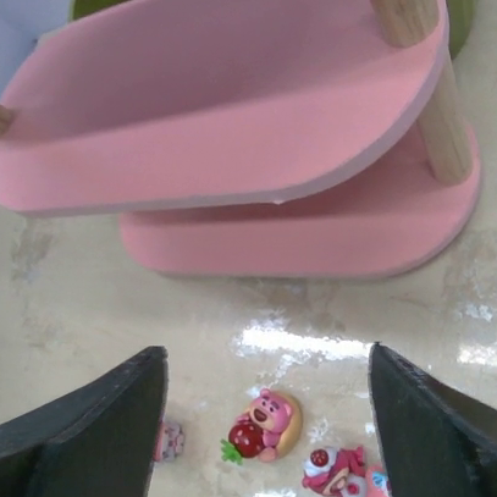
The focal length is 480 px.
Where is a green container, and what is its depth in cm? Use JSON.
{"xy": [459, 25], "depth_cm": 41.8}
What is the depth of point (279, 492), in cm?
42.2
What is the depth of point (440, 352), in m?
0.389
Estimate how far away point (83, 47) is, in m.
0.393
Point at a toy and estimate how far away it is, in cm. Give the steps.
Position in the image: (264, 434)
Edges: (246, 459), (290, 396)
Span in pixels = √((290 − 246)² + (459 − 396)²) = 77 px
Actual span ≈ 6.6 cm
Distance from the camera = focal length × actual span / span in pixels = 480 × 6.6 / 77 = 41.1 cm
